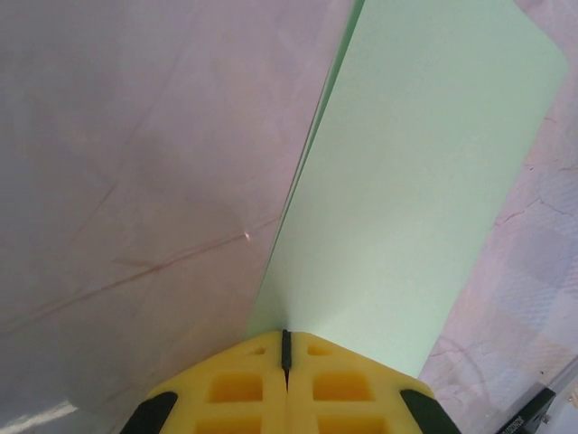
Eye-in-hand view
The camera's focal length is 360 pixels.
The camera sees the point at (498, 271) at a depth of 167 mm.
The point at (552, 199) is at a depth of 171 mm.
The camera's distance to the point at (464, 233) comes out to 127 mm.
The camera sees the point at (432, 63) at a depth of 84 mm.
